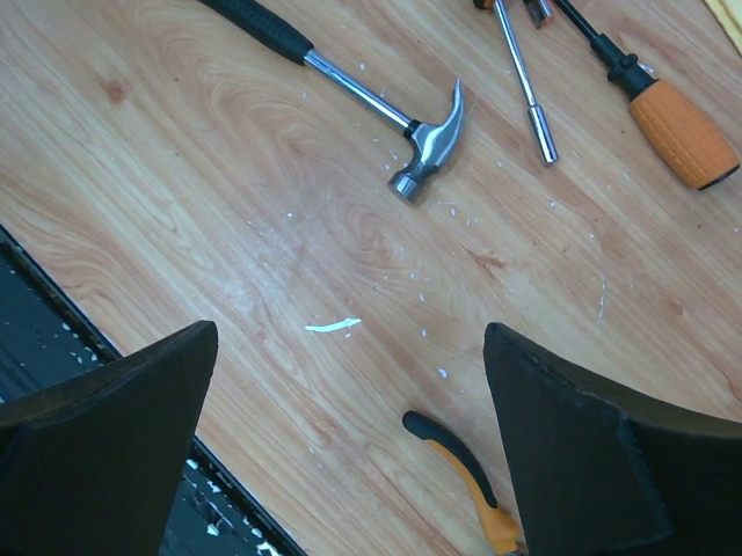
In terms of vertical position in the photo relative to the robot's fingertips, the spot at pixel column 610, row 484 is further down.
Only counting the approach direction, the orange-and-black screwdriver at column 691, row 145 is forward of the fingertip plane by 0.127 m.
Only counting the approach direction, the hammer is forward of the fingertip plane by 0.143 m.
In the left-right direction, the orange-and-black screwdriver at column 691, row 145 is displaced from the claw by 0.181 m right.
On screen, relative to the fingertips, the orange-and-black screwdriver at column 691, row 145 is higher.
